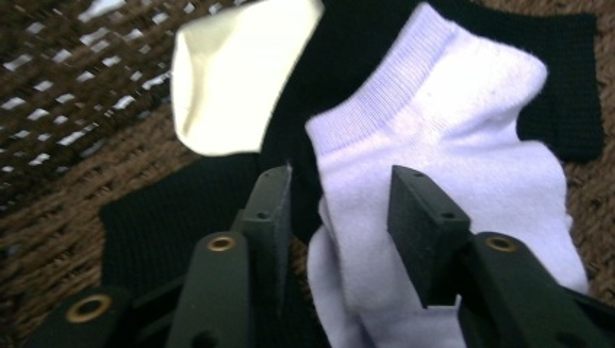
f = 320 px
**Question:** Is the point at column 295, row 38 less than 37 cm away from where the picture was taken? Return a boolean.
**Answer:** true

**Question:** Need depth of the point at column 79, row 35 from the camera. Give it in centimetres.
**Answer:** about 12.6 cm

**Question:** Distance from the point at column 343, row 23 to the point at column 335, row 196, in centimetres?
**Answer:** about 7.5 cm

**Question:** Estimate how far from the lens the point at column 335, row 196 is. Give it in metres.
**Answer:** about 0.095 m

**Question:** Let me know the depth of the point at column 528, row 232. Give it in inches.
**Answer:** about 3.6 in

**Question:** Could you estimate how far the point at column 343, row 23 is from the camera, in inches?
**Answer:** about 5.0 in

